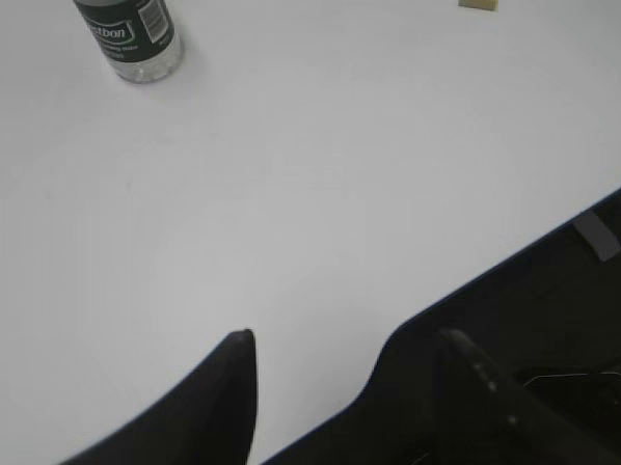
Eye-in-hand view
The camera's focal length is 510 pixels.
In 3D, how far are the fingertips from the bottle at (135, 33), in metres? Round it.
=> 0.33
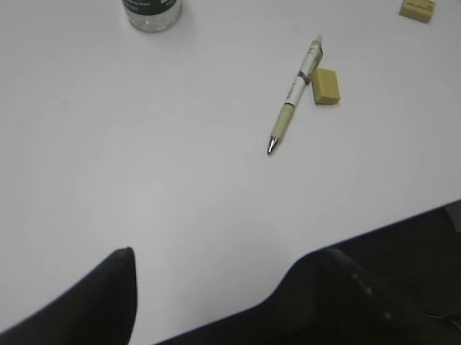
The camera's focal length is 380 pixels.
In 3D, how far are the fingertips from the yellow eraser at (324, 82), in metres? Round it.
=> 0.29
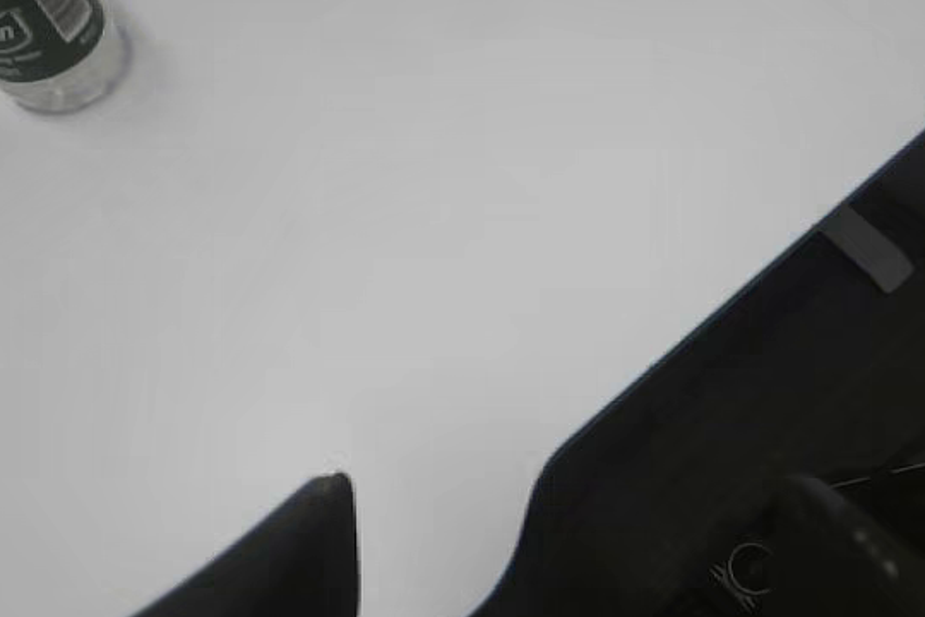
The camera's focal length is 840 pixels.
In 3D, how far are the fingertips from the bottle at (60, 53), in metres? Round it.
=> 0.35
